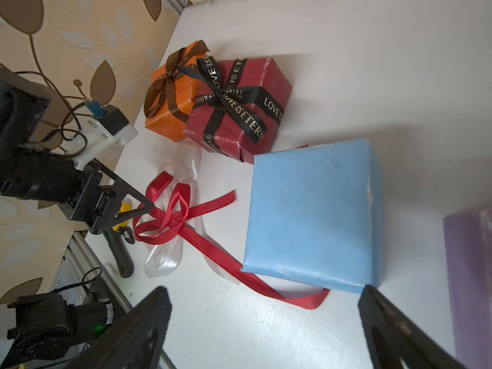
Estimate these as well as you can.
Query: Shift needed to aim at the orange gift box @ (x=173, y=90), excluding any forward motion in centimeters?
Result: Left by 17.3 centimeters, up by 5.6 centimeters
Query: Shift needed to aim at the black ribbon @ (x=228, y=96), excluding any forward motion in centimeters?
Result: Left by 5.2 centimeters, up by 5.4 centimeters
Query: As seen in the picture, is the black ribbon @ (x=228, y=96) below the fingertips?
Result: No
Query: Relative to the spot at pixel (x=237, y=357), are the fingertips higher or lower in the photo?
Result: Higher
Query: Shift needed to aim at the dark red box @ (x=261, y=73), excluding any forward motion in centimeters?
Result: Left by 0.2 centimeters, up by 8.4 centimeters
